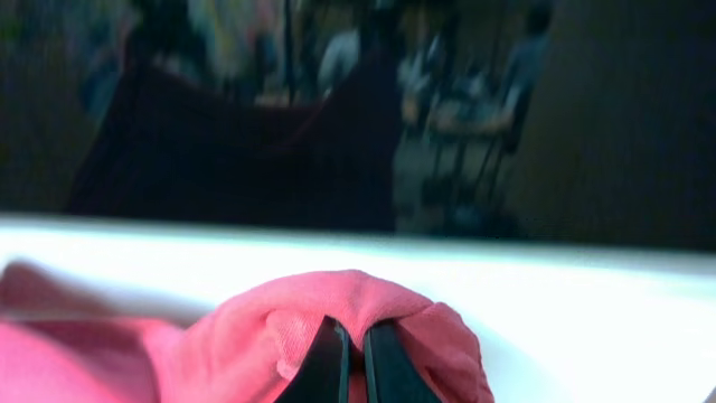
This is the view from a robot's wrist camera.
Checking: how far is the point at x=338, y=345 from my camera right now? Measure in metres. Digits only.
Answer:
0.070
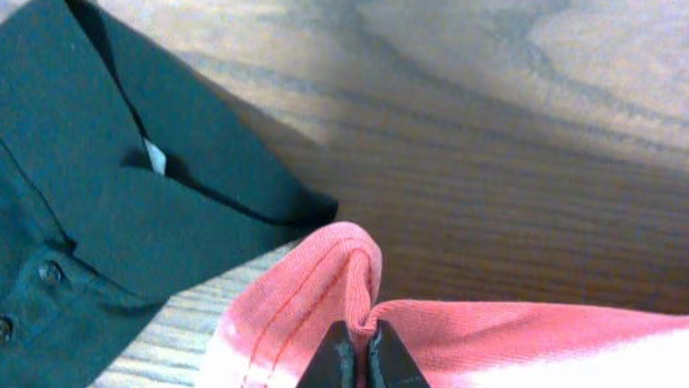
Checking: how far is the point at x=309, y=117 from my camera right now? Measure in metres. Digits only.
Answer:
0.211
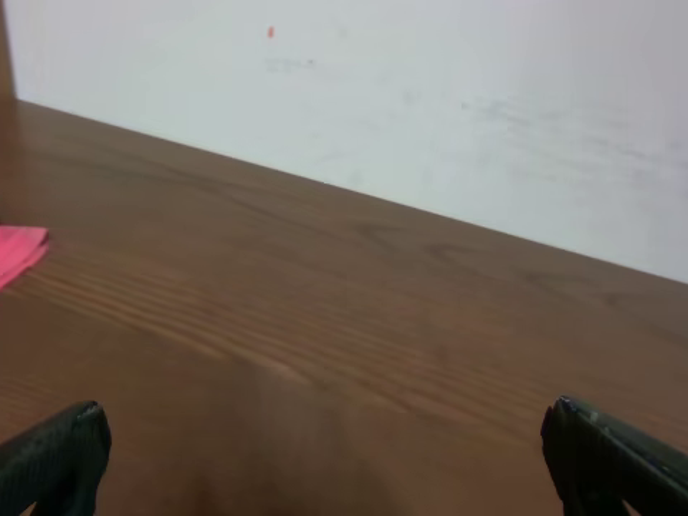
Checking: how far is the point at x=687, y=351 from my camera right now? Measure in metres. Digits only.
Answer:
0.480
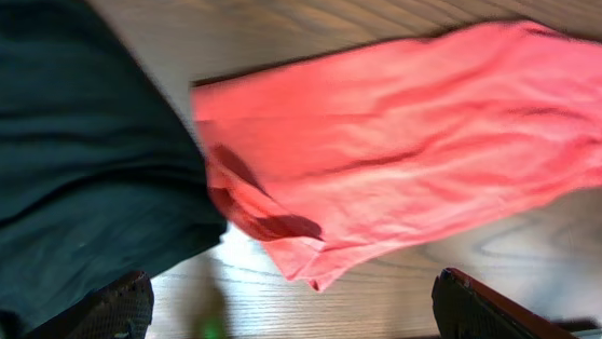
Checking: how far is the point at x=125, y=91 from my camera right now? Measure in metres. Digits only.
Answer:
0.274
